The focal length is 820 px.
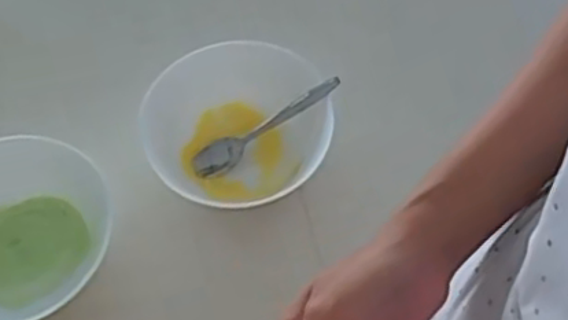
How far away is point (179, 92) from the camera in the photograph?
66.6 cm

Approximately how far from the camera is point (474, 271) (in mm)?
449

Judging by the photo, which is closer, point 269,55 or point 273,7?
point 269,55

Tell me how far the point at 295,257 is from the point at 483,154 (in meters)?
0.299

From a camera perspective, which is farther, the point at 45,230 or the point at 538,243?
the point at 45,230

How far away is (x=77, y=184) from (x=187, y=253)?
0.318 ft

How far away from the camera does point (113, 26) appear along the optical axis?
2.408ft

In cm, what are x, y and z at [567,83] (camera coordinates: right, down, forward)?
(15.3, -4.2, 43.4)

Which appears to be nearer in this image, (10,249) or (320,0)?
(10,249)

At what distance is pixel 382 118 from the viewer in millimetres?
743

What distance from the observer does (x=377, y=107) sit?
0.745 metres

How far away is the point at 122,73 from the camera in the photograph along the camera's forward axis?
0.730 m

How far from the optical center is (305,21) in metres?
0.778

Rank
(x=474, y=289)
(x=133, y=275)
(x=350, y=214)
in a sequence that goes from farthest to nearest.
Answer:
(x=350, y=214)
(x=133, y=275)
(x=474, y=289)

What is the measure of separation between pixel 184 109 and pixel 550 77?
32.5 centimetres

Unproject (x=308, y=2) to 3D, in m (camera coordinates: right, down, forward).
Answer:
(0.023, -0.150, 0.781)

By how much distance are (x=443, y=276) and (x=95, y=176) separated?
0.308m

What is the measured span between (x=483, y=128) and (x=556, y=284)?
12.3 cm

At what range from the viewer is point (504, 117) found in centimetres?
43.3

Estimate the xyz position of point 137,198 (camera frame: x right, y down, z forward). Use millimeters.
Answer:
(-108, 28, 628)

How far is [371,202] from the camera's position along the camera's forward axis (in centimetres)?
72.4

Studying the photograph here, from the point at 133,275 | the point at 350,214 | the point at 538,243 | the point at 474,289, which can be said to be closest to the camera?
the point at 538,243

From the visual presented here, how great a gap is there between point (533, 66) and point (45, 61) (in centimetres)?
43.8
